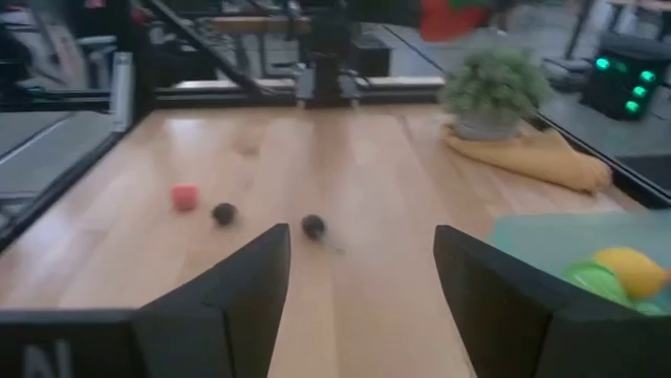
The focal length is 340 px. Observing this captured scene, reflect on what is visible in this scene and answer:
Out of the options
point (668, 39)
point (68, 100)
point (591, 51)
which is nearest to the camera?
point (68, 100)

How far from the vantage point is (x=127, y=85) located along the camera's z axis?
0.602m

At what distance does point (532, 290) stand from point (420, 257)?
279 millimetres

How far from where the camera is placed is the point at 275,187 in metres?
0.439

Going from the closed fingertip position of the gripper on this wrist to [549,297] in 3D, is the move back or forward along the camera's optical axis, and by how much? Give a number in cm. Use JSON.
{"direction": "back", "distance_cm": 4.7}

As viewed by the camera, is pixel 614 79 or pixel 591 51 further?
pixel 591 51

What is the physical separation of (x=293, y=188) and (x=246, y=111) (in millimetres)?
297

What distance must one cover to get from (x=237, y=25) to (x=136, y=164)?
1.525 m

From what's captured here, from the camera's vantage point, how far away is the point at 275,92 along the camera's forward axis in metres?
0.680

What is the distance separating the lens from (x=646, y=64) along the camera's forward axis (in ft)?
8.508

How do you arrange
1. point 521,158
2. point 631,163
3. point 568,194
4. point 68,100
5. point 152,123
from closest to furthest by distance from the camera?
point 568,194 < point 521,158 < point 152,123 < point 68,100 < point 631,163

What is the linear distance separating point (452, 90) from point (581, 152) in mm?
213

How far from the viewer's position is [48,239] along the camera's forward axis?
0.354 metres

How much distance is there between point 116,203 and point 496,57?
0.521 metres

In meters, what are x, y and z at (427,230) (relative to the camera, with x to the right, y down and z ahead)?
(0.102, 0.049, 0.371)

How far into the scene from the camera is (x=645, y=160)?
7.357 ft

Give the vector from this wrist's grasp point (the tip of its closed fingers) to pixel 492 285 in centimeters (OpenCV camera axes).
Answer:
(2.5, 0.4, -3.4)

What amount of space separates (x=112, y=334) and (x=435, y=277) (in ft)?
1.022

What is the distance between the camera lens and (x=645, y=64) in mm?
2597

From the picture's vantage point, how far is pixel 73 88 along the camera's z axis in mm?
688

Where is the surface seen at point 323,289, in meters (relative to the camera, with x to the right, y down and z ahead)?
(-0.009, 0.092, 0.302)

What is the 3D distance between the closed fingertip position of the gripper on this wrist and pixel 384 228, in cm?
27.0

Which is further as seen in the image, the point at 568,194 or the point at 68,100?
the point at 68,100

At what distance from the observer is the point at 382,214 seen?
39.4cm

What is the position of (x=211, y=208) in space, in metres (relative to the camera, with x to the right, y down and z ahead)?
(-0.146, 0.027, 0.402)

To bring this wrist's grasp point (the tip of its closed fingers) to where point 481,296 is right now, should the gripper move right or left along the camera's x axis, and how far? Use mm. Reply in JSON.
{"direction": "right", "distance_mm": 25}

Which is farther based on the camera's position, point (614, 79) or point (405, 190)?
point (614, 79)
